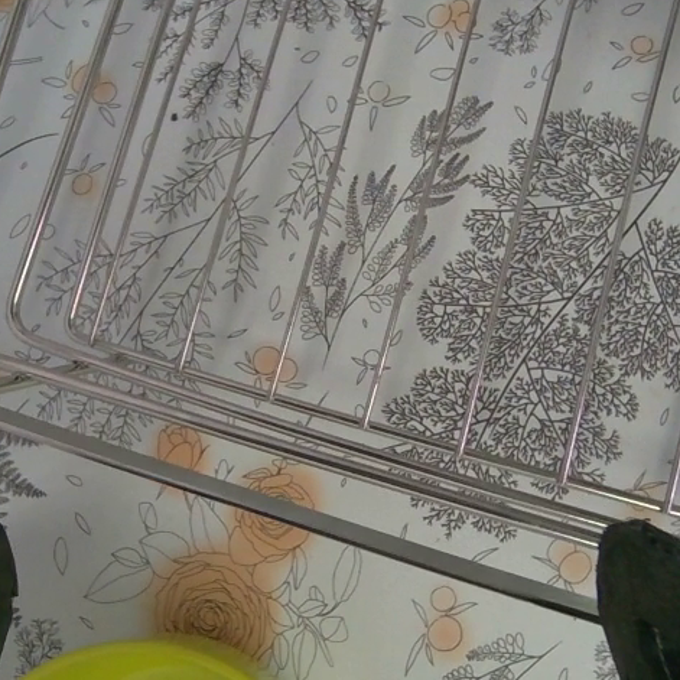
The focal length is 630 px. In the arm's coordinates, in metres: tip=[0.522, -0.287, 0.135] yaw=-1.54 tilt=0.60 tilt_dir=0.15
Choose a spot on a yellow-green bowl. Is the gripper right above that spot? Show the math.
Yellow-green bowl: at (123, 654)
Going straight down, the gripper lands at: (332, 487)
Gap right in the image ≈ -0.054 m
Gap up in the image ≈ -0.039 m
Image right, in the arm's axes = (cos(yaw), sin(yaw)) = (cos(-1.54), sin(-1.54)) = (0.031, -1.000)
Image up, in the arm's axes = (-sin(yaw), cos(yaw)) = (1.000, 0.031)
Move = gap right × image right + gap up × image up = -0.054 × (0.031, -1.000) + (-0.039) × (1.000, 0.031) = (-0.041, 0.053) m
Target = tip + move = (0.522, -0.287) + (-0.041, 0.053) = (0.481, -0.234) m
Distance to move = √((-0.041)² + 0.053²) = 0.067 m
Lined up (within 0.02 m)? 0.067 ≥ 0.02, so no
